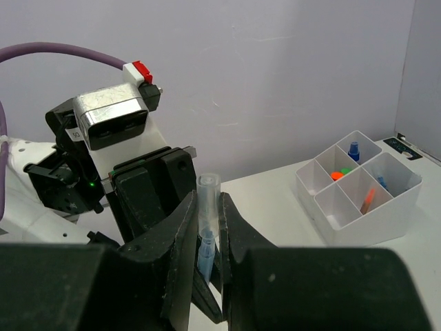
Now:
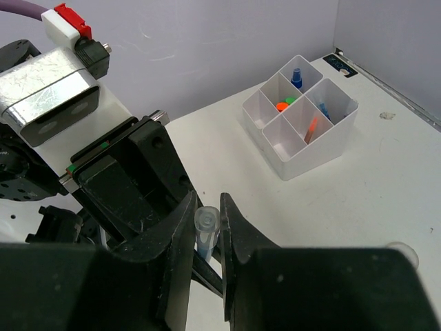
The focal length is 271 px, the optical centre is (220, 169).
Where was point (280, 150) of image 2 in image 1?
[333, 221]
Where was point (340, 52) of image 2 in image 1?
[403, 137]
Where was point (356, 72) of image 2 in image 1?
[420, 155]
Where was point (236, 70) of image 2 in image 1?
[294, 143]
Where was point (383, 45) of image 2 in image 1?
out of view
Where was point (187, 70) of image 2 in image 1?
[247, 138]
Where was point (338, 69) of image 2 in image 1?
[400, 152]
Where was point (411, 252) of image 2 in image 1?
out of view
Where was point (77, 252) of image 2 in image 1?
on the gripper
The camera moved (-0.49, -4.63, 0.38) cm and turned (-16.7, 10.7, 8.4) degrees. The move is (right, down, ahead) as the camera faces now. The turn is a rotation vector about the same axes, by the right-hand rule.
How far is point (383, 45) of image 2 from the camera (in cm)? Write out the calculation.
Match in image 1: out of view, so can't triangulate
Depth by eye ≈ 62.9 cm
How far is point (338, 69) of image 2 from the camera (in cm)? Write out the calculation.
Match in image 1: (400, 152)
Lens distortion: small
Corrected for the turn = (400, 152) rotated by (16.7, -10.7, -8.4) degrees = (335, 52)
Parallax in y = 52 - 69 = -17 px
Pixels from centre = 52 - 169 = -117 px
Depth = (focal length · move down - pixels from centre · move ahead) / parallax = (271 · (-4.63) - (-117) · 0.38) / (-17) = (-1254.73 - (-44.46)) / (-17) = -1210.27 / (-17) = 71.2 cm
